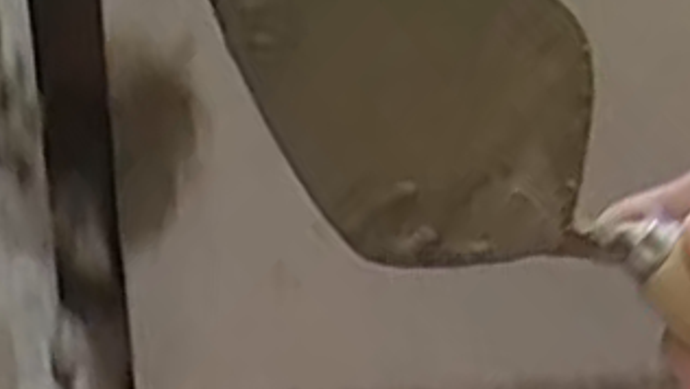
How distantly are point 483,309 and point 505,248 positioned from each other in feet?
0.420

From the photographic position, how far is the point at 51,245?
48.5 centimetres

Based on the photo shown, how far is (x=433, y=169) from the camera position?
35.8 centimetres

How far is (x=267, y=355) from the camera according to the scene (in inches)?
19.33

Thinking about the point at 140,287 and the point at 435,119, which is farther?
the point at 140,287

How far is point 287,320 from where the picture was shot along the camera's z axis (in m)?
0.488

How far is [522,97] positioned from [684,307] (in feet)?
0.254

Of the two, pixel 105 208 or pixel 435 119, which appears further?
pixel 105 208

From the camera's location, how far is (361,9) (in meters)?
0.359

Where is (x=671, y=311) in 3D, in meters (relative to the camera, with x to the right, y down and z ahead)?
(0.092, 0.033, 0.368)

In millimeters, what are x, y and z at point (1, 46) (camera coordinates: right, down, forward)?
(-115, -49, 458)

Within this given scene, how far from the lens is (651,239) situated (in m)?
0.367

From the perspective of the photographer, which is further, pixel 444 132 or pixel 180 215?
pixel 180 215

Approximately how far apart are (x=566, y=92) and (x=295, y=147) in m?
0.082

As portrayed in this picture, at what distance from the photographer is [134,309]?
1.623 ft

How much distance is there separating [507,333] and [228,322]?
10.2 cm

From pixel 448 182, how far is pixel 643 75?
0.514 ft

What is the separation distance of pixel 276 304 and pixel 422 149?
0.478 ft

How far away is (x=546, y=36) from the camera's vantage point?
33.8 centimetres

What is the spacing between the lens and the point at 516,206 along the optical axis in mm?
349

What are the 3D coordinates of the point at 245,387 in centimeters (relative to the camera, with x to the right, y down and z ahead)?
(-3.6, 7.1, 49.4)
